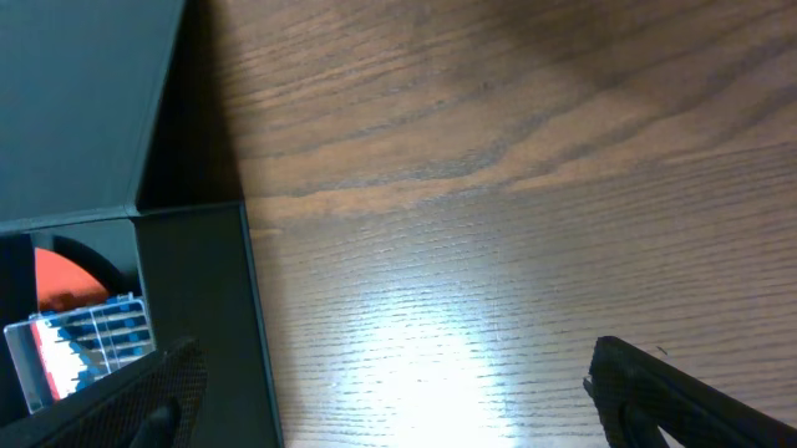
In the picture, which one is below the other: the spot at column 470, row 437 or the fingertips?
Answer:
the spot at column 470, row 437
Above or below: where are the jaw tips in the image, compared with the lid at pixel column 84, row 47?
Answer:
below
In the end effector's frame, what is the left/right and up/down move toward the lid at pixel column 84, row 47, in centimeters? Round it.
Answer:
19 cm to the left, 7 cm up
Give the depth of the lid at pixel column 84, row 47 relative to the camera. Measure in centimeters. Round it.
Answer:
25 cm
